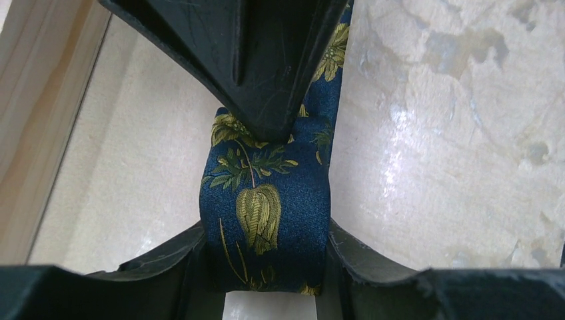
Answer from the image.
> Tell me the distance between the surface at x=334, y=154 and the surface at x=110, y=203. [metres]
0.126m
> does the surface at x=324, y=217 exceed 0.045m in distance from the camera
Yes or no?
yes
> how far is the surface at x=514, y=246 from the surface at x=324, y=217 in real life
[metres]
0.126m
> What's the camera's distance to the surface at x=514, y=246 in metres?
0.155m
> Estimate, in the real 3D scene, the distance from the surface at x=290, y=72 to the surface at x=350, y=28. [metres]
0.103m
